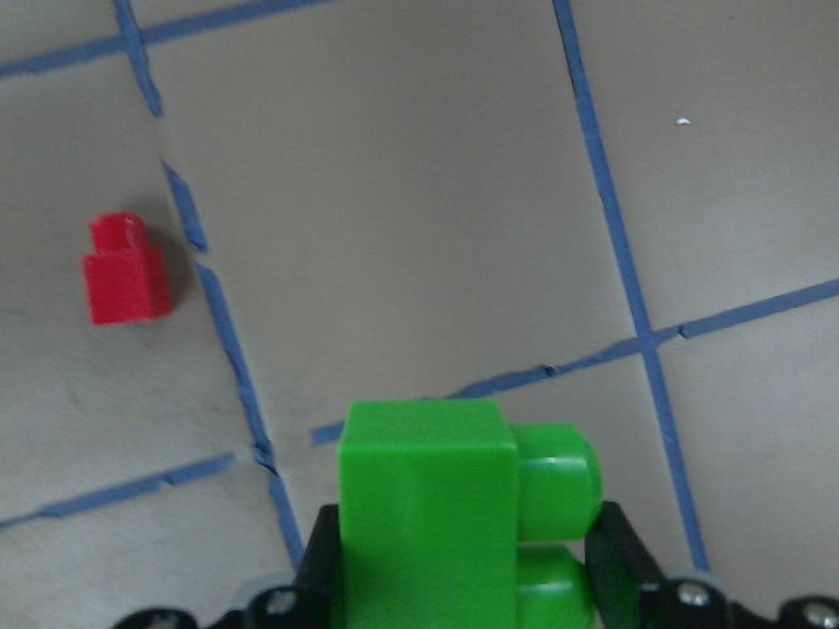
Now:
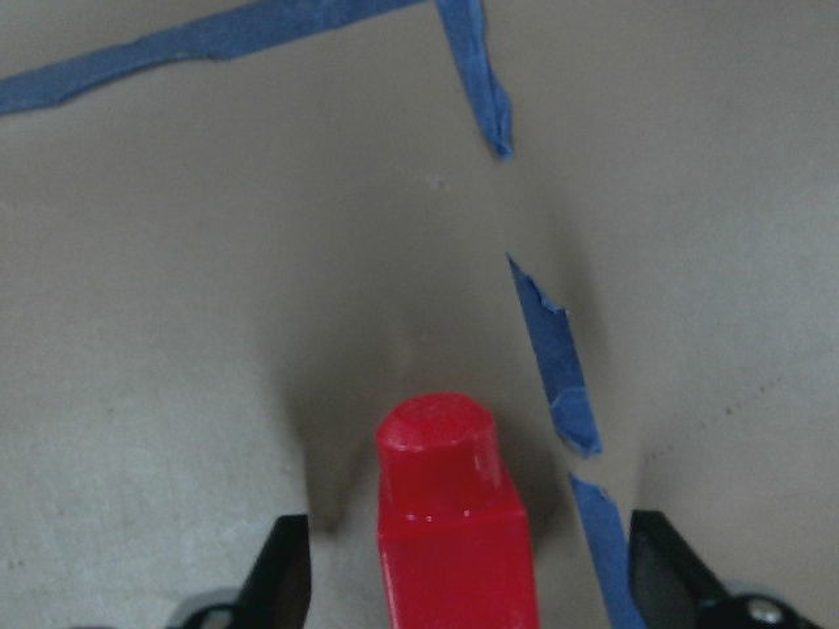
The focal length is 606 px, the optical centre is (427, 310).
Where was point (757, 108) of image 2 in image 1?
[270, 102]
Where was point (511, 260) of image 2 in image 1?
[165, 163]
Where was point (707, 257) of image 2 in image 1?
[253, 165]
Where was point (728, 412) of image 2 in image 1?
[268, 236]
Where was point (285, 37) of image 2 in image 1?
[68, 68]
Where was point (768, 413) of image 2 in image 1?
[287, 238]
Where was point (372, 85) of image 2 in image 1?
[104, 88]
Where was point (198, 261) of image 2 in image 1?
[30, 159]
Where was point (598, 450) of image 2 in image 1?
[206, 250]
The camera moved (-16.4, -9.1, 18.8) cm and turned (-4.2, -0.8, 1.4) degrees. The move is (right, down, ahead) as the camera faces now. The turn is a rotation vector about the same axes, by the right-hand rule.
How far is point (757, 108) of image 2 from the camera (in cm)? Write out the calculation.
Same point in image 1: (270, 102)
Lens distortion: small
With the camera's turn undone = (270, 102) rotated by (4.2, 0.8, -1.4) degrees = (269, 56)
Disparity in x = 269 − 757 = -488 px
Pixels from centre = 269 − 427 = -158 px
Depth = (focal length × move right − pixels from centre × move ahead) / disparity = (606 × (-16.4) − (-158) × 18.8) / (-488) = (-9938.4 − (-2970.4)) / (-488) = -6968 / (-488) = 14.3 cm
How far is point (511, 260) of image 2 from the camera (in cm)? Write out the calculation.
Same point in image 1: (165, 163)
Lens distortion: small
With the camera's turn undone = (165, 163) rotated by (4.2, 0.8, -1.4) degrees = (166, 123)
Disparity in x = 166 − 511 = -345 px
Pixels from centre = 166 − 427 = -261 px
Depth = (focal length × move right − pixels from centre × move ahead) / disparity = (606 × (-16.4) − (-261) × 18.8) / (-345) = (-9938.4 − (-4906.8)) / (-345) = -5031.6 / (-345) = 14.6 cm
